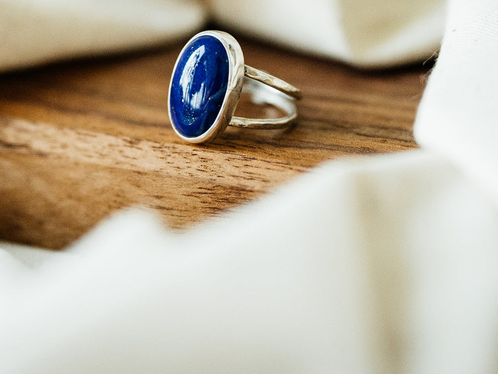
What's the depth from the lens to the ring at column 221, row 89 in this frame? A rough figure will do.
13 centimetres
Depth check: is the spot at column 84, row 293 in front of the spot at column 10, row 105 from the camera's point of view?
yes
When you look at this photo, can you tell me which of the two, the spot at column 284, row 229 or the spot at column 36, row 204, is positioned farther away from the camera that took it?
the spot at column 36, row 204
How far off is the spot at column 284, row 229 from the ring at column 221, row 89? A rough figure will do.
4 centimetres
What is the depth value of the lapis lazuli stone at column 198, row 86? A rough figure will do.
13 centimetres
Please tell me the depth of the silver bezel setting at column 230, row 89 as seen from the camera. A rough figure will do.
13 centimetres
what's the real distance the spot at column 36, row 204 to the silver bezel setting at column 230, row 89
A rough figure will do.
4 centimetres
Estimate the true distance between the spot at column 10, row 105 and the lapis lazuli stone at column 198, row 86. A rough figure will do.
4 centimetres
